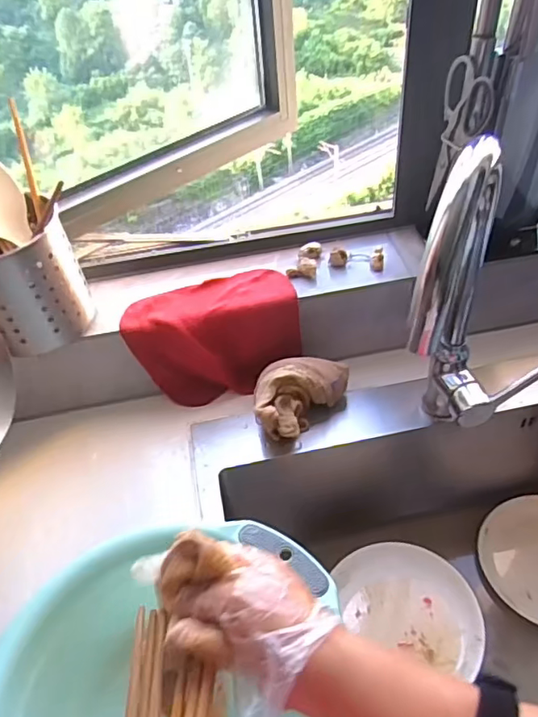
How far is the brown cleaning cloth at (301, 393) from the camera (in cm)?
63.7
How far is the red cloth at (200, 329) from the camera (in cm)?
67.7
